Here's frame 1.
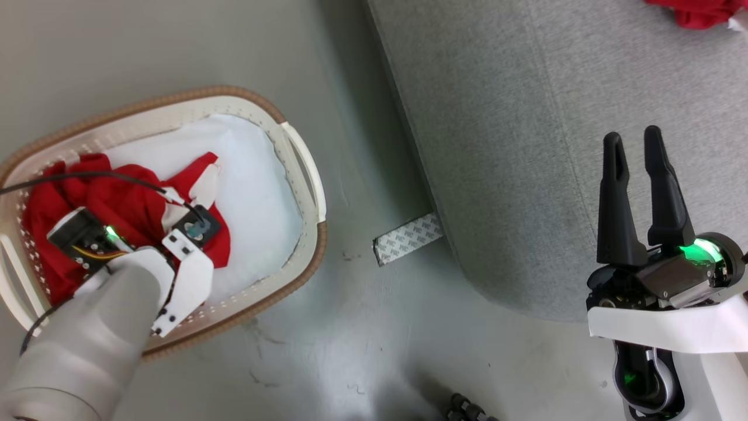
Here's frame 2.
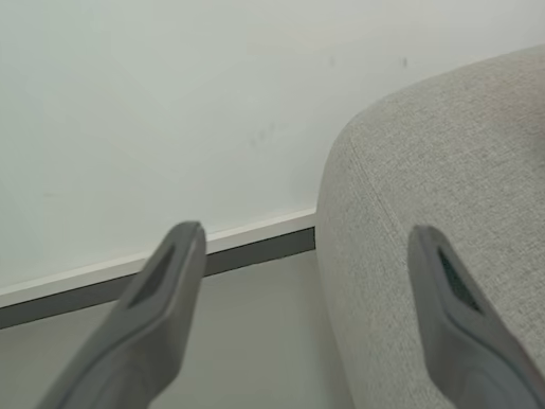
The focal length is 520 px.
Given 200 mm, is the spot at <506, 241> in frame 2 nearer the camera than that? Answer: No.
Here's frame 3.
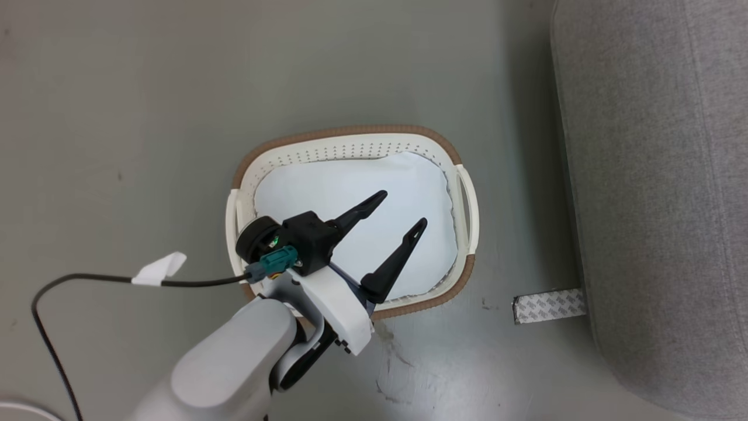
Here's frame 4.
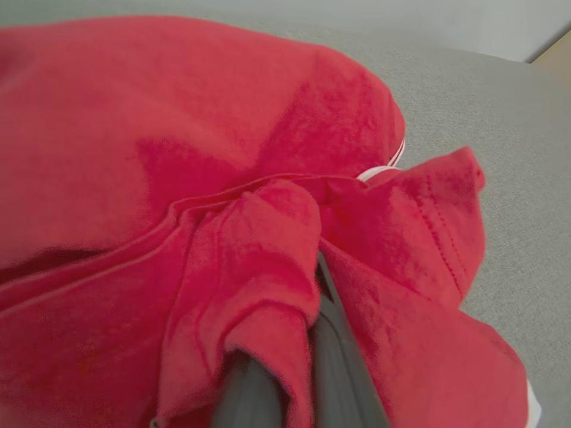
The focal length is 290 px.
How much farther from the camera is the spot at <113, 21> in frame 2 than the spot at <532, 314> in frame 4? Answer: 403 mm.
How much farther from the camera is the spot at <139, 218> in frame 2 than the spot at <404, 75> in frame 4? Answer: 450 mm.
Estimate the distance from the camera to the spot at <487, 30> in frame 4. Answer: 602 mm.
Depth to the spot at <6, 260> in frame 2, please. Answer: 728 mm.
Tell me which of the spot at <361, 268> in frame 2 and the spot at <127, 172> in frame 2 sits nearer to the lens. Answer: The spot at <361, 268> in frame 2.
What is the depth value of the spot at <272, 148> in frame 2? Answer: 678 mm.
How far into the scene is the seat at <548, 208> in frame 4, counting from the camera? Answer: 227 mm.
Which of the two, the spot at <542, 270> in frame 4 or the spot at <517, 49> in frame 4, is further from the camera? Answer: The spot at <517, 49> in frame 4.
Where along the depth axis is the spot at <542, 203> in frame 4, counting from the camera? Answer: 227 mm.
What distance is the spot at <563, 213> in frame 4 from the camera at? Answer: 230 mm.
